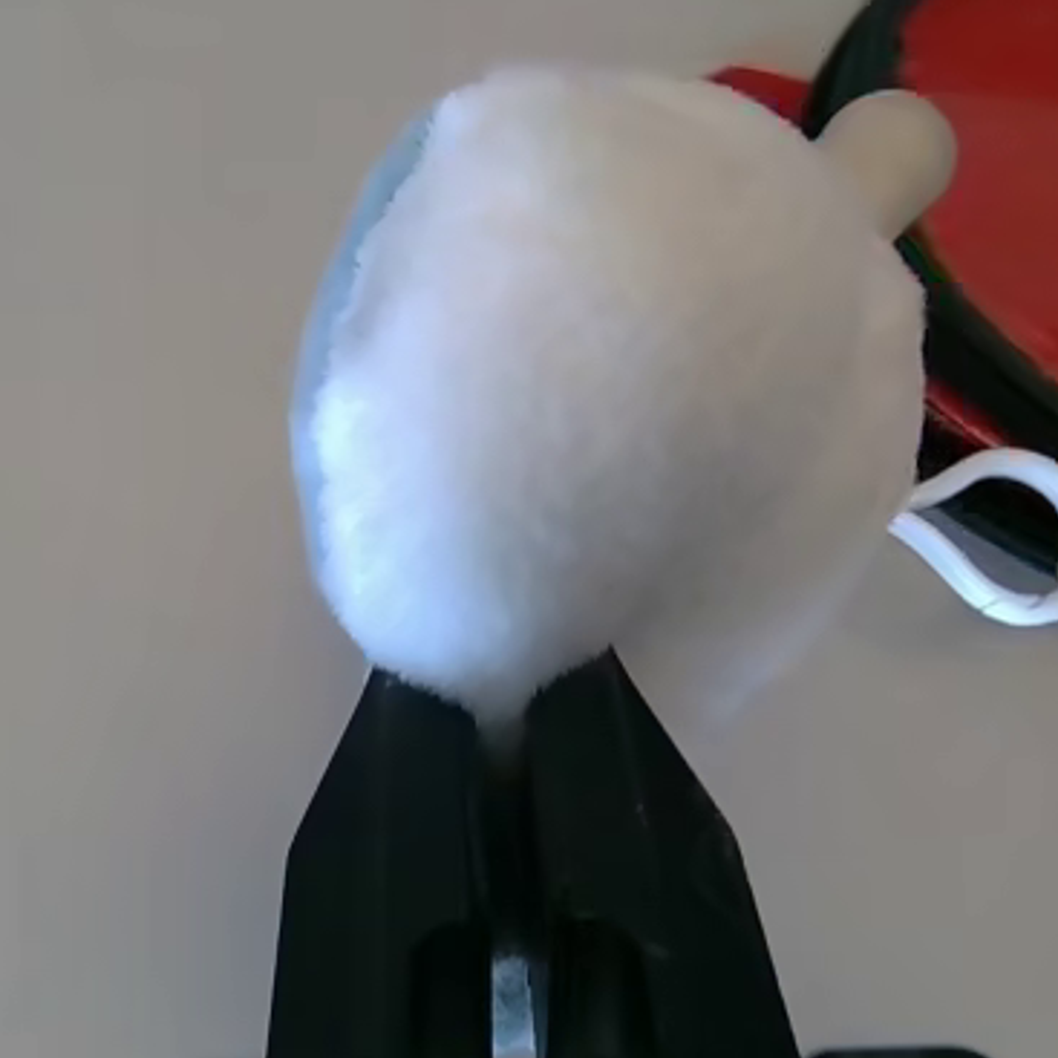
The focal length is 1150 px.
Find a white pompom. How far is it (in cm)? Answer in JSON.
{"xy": [615, 390], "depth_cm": 10.1}
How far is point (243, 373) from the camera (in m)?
0.241
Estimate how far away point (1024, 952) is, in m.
0.172
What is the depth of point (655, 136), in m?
0.104
